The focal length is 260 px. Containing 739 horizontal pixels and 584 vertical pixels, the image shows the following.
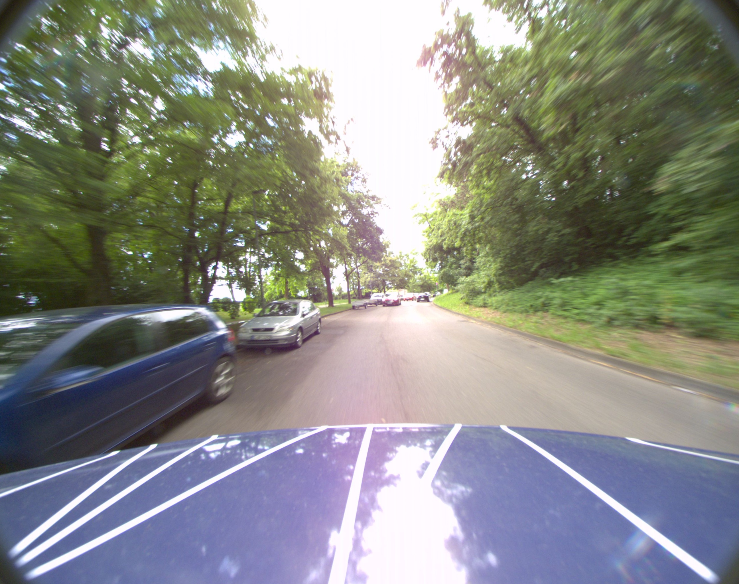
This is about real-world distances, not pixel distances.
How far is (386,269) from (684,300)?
156ft

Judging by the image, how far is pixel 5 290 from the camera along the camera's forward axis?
11.5m

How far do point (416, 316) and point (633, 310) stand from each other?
11.5 meters

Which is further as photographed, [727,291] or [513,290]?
[513,290]

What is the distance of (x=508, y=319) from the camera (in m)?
10.3

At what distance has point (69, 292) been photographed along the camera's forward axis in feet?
42.8

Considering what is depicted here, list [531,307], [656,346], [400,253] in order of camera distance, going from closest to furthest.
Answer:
1. [656,346]
2. [531,307]
3. [400,253]

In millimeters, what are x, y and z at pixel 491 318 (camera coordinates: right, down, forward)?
(5496, 1086, 11826)

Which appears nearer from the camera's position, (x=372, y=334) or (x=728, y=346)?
(x=728, y=346)

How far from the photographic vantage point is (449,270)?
30522 mm

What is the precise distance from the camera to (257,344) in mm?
6903

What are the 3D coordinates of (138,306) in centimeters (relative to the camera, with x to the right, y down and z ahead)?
(-1470, 75, 1638)

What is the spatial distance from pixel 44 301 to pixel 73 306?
1427 millimetres

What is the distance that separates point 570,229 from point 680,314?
7033 millimetres

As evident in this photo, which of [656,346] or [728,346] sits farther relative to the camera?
[656,346]

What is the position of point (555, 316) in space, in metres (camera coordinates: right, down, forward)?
(6.06, 0.70, 8.51)

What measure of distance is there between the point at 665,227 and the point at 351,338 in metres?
10.0

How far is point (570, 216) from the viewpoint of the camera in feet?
36.1

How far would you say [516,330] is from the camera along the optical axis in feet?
28.3

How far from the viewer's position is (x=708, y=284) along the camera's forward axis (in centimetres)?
564

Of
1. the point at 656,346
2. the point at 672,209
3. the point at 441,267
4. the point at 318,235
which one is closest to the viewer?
the point at 656,346

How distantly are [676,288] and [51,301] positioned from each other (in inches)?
962

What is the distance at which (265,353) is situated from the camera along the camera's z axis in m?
7.63
